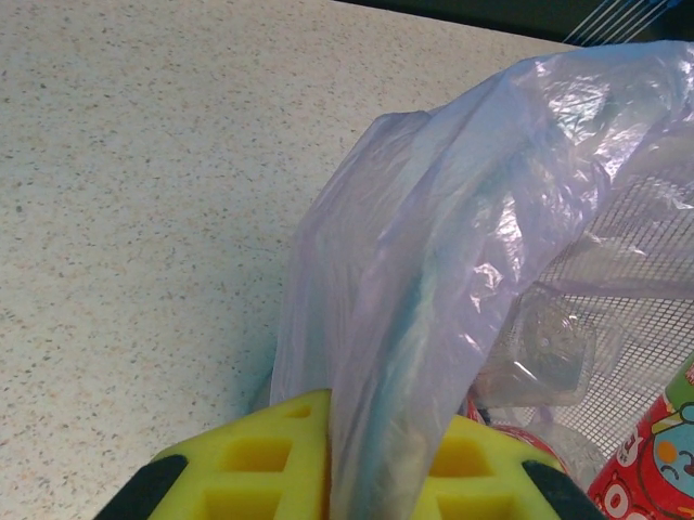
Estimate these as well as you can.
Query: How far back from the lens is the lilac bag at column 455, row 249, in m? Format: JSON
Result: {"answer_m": 0.063}
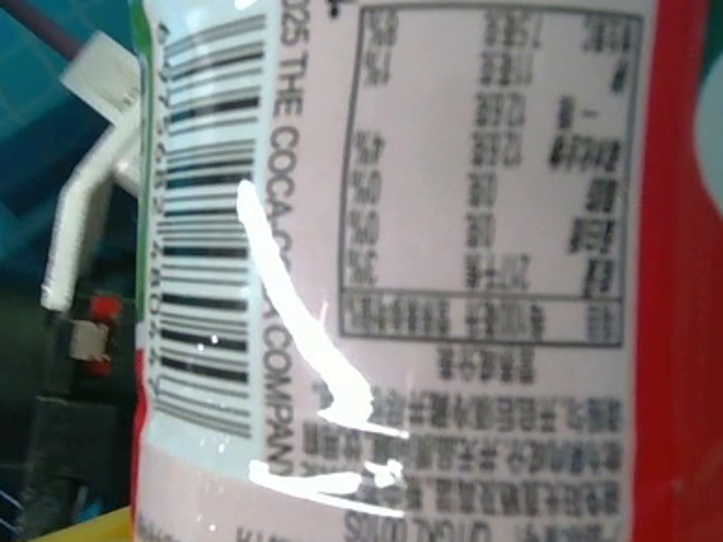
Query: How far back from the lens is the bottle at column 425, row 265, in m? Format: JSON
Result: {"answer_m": 0.049}
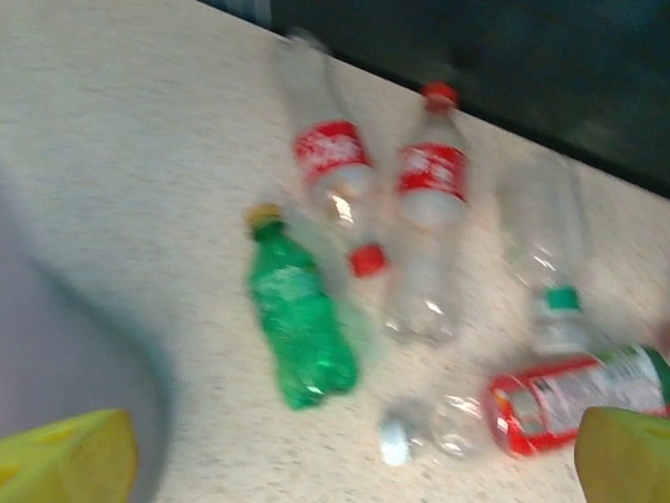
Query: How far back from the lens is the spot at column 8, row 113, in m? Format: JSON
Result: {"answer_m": 0.495}
